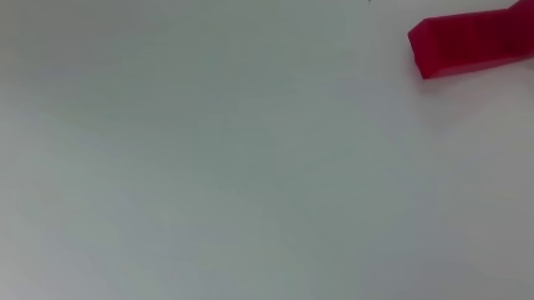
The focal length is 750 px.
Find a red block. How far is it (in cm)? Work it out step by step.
Location: (454, 45)
Opposite edges: (491, 12), (504, 64)
Apparent size = √((504 - 491)² + (64 - 12)²) = 54 px
True size ≈ 1.6 cm
Depth = focal length × true size / apparent size = 750 × 1.6 / 54 = 22.2 cm
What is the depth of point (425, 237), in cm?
21.7
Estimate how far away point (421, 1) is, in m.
0.232
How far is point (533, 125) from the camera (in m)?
0.224
